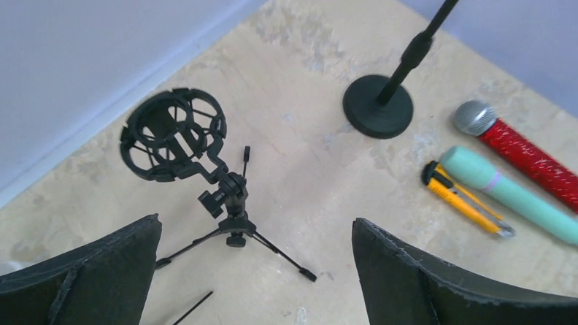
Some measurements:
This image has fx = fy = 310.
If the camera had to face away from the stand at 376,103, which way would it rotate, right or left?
left
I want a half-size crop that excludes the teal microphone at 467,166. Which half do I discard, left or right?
right
